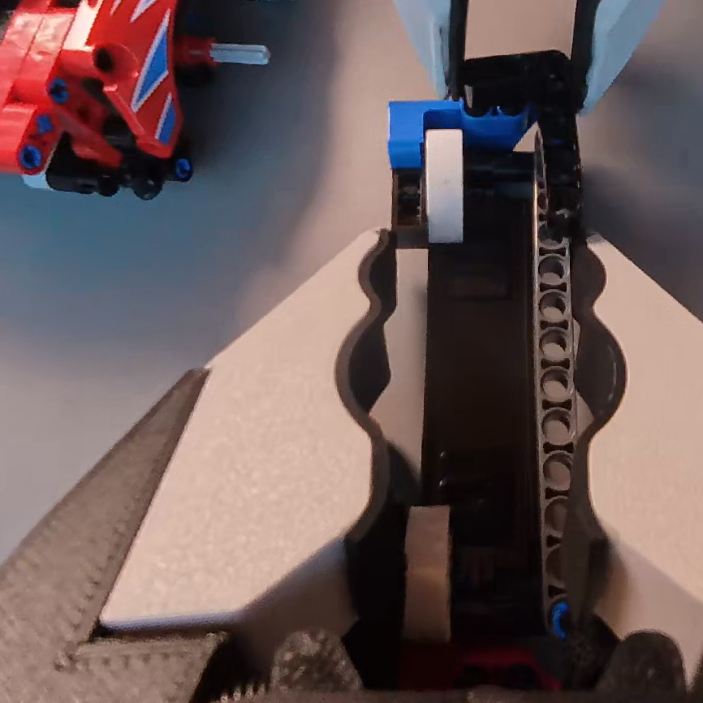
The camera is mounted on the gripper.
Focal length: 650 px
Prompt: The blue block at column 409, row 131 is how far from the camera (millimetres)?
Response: 141 millimetres

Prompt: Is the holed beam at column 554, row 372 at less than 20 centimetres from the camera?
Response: yes

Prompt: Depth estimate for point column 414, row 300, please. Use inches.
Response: 6.3 inches

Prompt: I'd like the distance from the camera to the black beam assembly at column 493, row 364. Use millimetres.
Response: 141 millimetres

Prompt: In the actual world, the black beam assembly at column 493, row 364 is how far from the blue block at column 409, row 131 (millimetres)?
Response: 54 millimetres

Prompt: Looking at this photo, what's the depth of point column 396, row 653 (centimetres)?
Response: 11.9 centimetres

